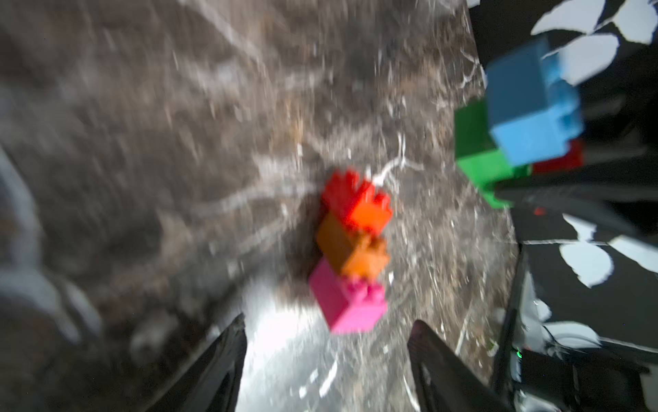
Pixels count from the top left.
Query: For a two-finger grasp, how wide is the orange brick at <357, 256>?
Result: 2.5 centimetres
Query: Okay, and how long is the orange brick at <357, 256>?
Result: 4.4 centimetres
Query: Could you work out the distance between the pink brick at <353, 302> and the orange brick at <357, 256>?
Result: 2.1 centimetres
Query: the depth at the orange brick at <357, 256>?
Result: 12.1 centimetres
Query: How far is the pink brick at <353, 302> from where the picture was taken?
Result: 11.3 centimetres
